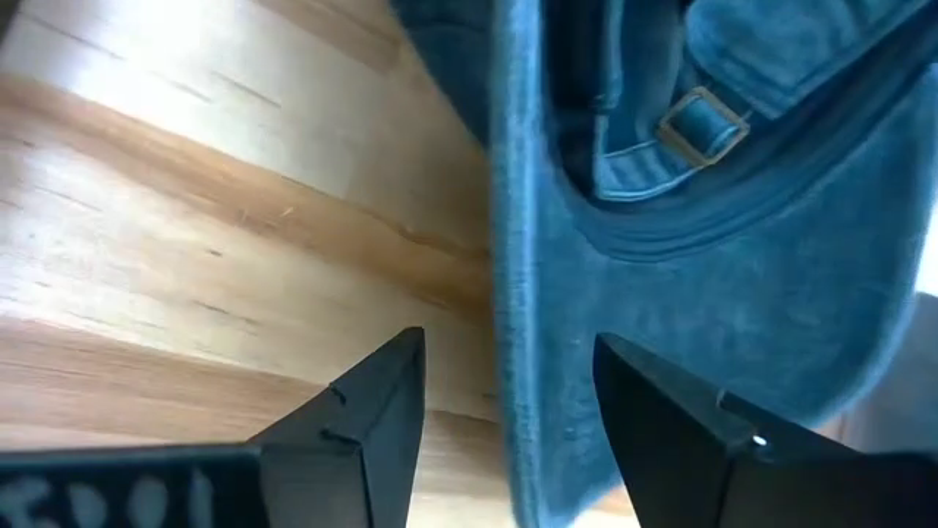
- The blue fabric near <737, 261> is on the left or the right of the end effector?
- The answer is right.
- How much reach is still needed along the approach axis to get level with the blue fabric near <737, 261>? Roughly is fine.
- 5 cm from the fingertips.
